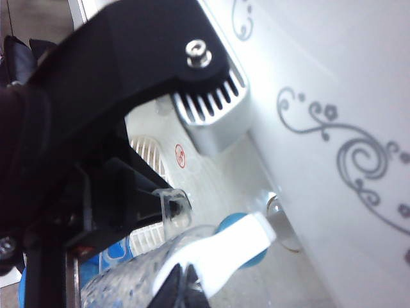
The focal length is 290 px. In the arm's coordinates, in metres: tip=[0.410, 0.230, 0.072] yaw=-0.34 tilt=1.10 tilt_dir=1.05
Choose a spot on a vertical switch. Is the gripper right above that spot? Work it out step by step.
Vertical switch: pixel (220, 253)
Going straight down, the gripper lands at: (155, 281)
Gap right in the image ≈ 0.016 m
Gap up in the image ≈ 0.006 m
Image right, in the arm's axes = (cos(yaw), sin(yaw)) = (cos(-0.34), sin(-0.34)) = (0.943, -0.333)
Image up, in the arm's axes = (-sin(yaw), cos(yaw)) = (0.333, 0.943)
Move = gap right · image right + gap up · image up = 0.016 · (0.943, -0.333) + 0.006 · (0.333, 0.943) = (0.017, 0.000) m
New position = tip + move = (0.410, 0.230) + (0.017, 0.000) = (0.427, 0.230) m
Distance to move = √(0.017² + 0.000²) = 0.017 m
Lined up (within 0.02 m)? 0.017 < 0.02, so yes
